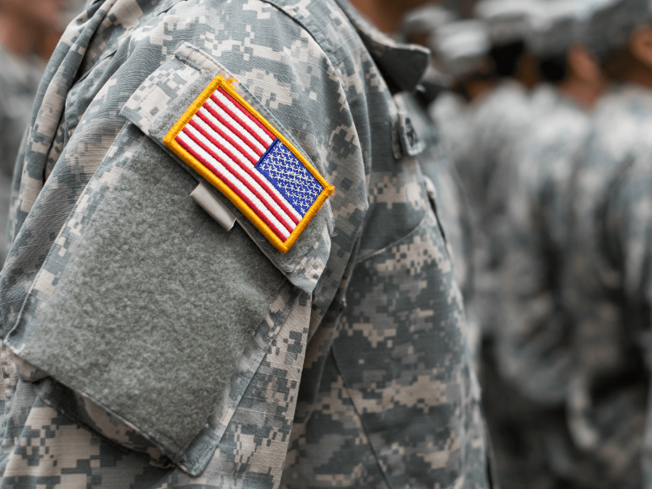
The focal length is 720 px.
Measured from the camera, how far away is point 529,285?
132 inches

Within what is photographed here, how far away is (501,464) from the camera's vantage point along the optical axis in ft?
12.8

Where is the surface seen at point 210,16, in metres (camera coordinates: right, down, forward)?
(-0.13, -0.25, 0.81)

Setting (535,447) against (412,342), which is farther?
(535,447)

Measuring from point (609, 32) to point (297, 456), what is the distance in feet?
7.85

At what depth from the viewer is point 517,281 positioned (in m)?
3.38

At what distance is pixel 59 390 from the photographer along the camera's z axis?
2.34 feet

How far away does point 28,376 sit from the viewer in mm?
705

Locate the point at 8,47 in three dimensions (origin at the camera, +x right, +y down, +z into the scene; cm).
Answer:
(-164, -102, 380)

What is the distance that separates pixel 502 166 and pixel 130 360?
378cm

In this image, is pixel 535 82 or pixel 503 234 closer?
pixel 503 234

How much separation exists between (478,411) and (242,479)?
0.58 metres

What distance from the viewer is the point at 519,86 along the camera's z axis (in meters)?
4.96

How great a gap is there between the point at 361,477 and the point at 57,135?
0.59 m

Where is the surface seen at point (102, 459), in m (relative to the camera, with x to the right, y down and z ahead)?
(-0.23, 0.22, 0.74)

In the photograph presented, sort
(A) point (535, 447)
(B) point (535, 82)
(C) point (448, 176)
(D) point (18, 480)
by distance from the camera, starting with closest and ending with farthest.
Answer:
(D) point (18, 480) < (C) point (448, 176) < (A) point (535, 447) < (B) point (535, 82)

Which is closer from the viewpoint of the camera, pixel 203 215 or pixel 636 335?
pixel 203 215

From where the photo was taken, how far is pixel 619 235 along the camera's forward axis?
2.60m

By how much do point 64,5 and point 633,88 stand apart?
2.95 m

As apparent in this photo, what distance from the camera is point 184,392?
715mm

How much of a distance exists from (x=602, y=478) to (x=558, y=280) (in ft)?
2.88

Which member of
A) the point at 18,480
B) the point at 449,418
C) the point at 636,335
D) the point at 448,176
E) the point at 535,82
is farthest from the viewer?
the point at 535,82

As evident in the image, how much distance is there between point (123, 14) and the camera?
864mm
